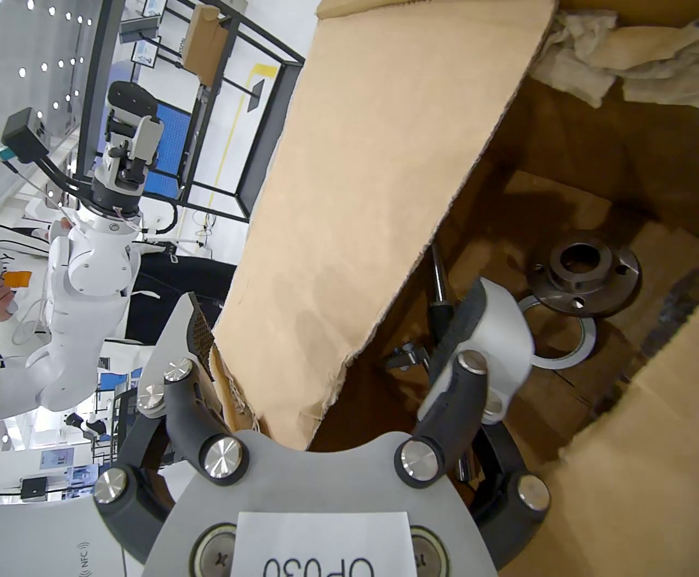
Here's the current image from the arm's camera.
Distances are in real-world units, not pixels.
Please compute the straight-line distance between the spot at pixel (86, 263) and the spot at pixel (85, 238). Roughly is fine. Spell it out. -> three centimetres
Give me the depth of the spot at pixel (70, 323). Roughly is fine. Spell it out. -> thirty-seven centimetres
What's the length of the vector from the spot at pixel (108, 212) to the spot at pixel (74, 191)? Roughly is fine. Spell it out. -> five centimetres
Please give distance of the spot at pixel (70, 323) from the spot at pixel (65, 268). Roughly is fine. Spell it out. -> nine centimetres
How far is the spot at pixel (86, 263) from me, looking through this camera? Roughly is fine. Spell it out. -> thirty-three centimetres
